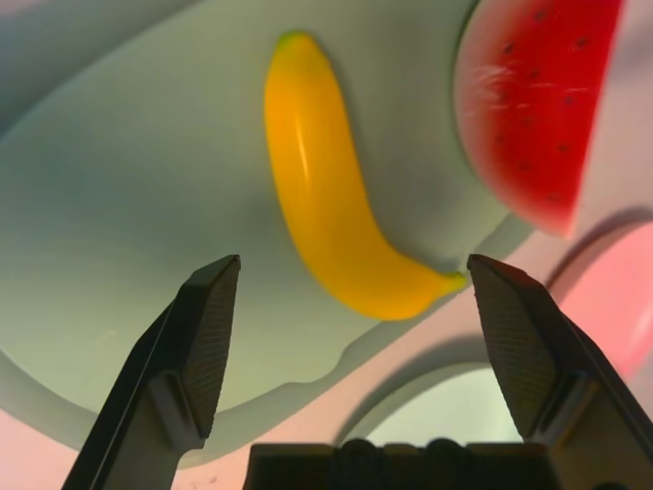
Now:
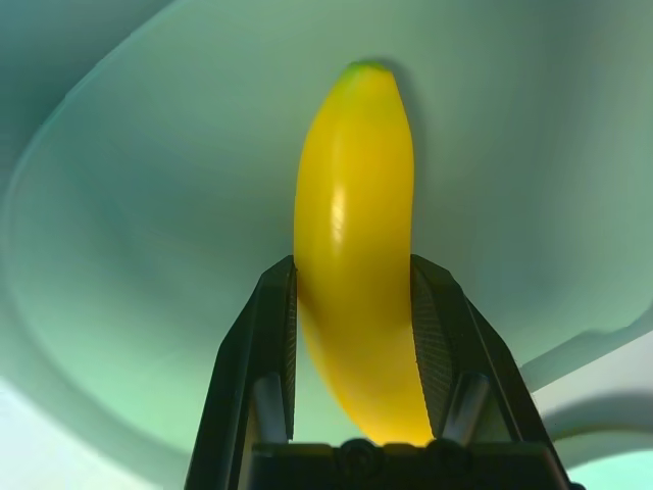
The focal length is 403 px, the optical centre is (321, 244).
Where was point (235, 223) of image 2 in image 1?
[152, 219]
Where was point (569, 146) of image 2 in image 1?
[389, 152]
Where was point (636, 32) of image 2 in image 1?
[417, 79]
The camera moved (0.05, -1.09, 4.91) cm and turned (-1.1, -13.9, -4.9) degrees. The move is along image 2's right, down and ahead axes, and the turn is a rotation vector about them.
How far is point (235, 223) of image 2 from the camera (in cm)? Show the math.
Same point in image 1: (152, 219)
Lens distortion: small
Without the rotation = (152, 219) rotated by (1.1, 13.9, 4.9) degrees = (261, 204)
Parallax in x = 261 - 235 = 26 px
Pixels from centre = 261 - 321 = -60 px
Depth = (focal length · move right - pixels from centre · move ahead) / parallax = (403 · 0.05 - (-60) · 4.91) / 26 = (20.15 - (-294.6)) / 26 = 314.75 / 26 = 12.1 cm
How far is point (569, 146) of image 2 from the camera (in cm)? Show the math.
Same point in image 1: (389, 152)
Lens distortion: small
Without the rotation = (389, 152) rotated by (1.1, 13.9, 4.9) degrees = (505, 147)
Parallax in x = 505 - 569 = -64 px
Pixels from centre = 505 - 321 = 184 px
Depth = (focal length · move right - pixels from centre · move ahead) / parallax = (403 · 0.05 - 184 · 4.91) / (-64) = (20.15 - 903.44) / (-64) = -883.29 / (-64) = 13.8 cm
